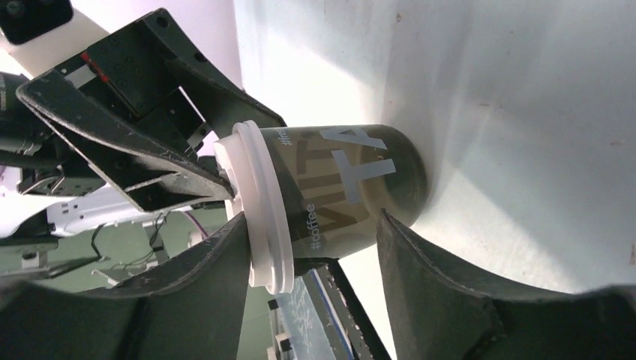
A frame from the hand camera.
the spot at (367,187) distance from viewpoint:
6.2 in.
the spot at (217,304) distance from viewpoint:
3.5 in.
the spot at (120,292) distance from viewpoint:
2.4 in.
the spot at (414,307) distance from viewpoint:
3.6 in.
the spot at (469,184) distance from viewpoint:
5.9 in.
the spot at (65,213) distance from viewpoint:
18.5 in.
